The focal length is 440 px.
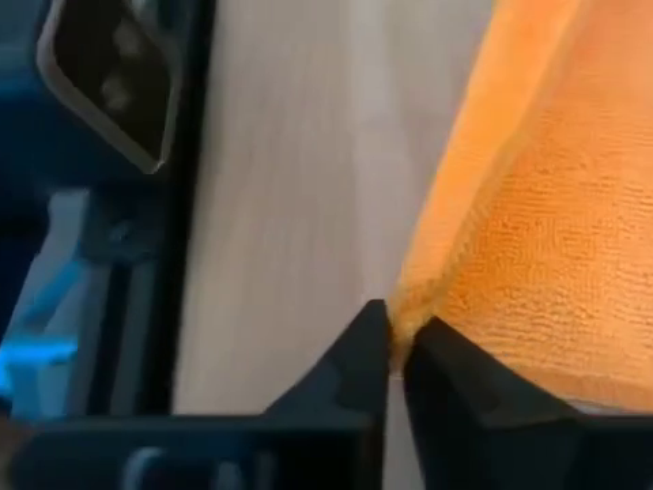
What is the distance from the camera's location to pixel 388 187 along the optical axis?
133 millimetres

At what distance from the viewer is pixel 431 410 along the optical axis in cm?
7.2

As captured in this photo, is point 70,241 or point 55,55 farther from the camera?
point 70,241

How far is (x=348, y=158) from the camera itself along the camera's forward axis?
0.455ft

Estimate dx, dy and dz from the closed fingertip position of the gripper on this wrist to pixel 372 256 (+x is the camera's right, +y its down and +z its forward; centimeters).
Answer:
(-0.6, -1.6, 1.7)

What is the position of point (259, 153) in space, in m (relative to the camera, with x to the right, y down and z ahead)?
(-0.021, -0.030, 0.145)

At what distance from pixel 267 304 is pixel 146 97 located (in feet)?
0.21

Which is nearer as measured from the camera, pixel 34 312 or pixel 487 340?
pixel 487 340

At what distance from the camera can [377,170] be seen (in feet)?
0.44

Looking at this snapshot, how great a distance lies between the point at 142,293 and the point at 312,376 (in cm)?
7.7

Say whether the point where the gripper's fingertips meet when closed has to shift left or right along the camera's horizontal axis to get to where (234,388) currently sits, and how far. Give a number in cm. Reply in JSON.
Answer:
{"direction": "left", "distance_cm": 4.3}

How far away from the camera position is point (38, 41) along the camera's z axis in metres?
0.09

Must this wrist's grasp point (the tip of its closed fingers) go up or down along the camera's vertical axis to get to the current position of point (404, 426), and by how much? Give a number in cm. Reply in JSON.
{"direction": "down", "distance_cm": 2.5}

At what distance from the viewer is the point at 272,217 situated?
0.14 meters

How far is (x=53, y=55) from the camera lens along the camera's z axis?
0.09 meters

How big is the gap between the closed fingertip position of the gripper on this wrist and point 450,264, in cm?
2.0

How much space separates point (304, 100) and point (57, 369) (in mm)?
109

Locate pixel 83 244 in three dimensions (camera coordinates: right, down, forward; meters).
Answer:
(-0.070, 0.000, 0.132)

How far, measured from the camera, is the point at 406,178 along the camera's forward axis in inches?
5.22

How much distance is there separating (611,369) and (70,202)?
0.509 ft

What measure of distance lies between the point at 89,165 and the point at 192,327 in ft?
0.16

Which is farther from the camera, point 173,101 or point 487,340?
point 173,101

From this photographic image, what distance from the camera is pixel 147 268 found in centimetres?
12.8

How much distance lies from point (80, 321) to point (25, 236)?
1.49 inches

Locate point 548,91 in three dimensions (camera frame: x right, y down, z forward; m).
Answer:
(0.069, -0.047, 0.131)
